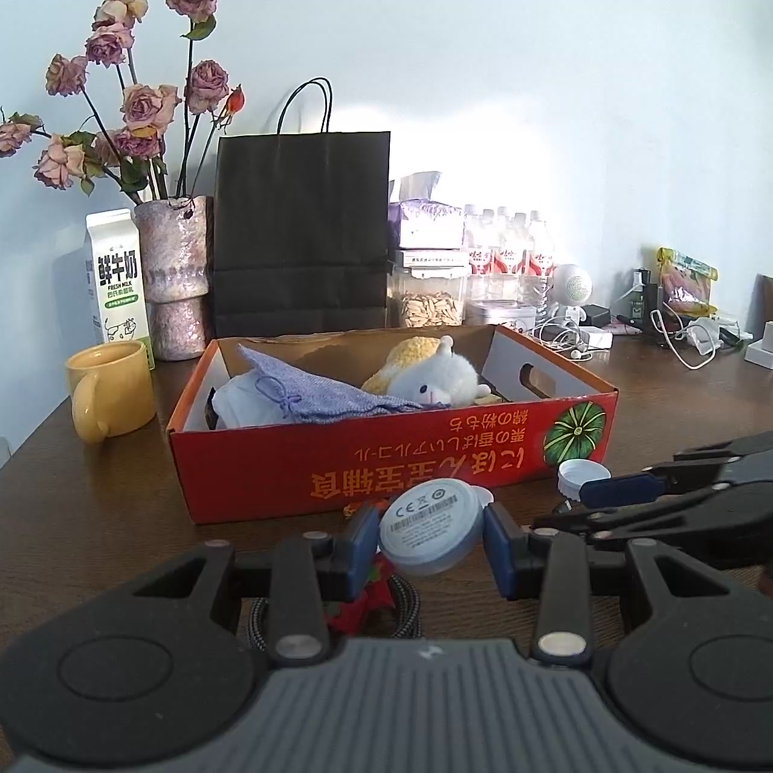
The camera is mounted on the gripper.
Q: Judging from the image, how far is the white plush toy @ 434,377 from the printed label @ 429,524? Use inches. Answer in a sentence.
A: The distance of the white plush toy @ 434,377 from the printed label @ 429,524 is about 8.2 in.
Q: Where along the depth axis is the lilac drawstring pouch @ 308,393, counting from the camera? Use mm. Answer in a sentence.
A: The lilac drawstring pouch @ 308,393 is at a depth of 278 mm.
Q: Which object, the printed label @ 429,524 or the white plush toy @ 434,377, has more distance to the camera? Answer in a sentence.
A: Ranking the printed label @ 429,524 and the white plush toy @ 434,377 by depth, the farther comes out as the white plush toy.
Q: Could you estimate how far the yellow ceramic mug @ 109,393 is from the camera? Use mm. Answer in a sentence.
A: The range from the camera to the yellow ceramic mug @ 109,393 is 353 mm.
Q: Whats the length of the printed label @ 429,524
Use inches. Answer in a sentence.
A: The longest visible dimension of the printed label @ 429,524 is 0.8 in.
